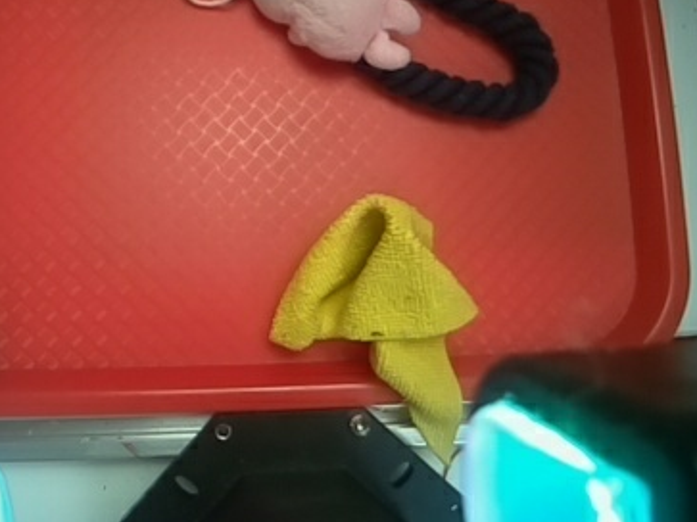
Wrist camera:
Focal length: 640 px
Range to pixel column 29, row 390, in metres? 0.260 m
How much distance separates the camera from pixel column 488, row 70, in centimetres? 31.5 cm
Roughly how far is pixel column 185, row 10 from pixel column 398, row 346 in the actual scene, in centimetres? 18.3 cm
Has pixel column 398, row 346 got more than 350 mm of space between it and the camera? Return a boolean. false
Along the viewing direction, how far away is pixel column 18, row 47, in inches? 10.7 in
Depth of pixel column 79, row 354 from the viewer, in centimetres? 27.6 cm
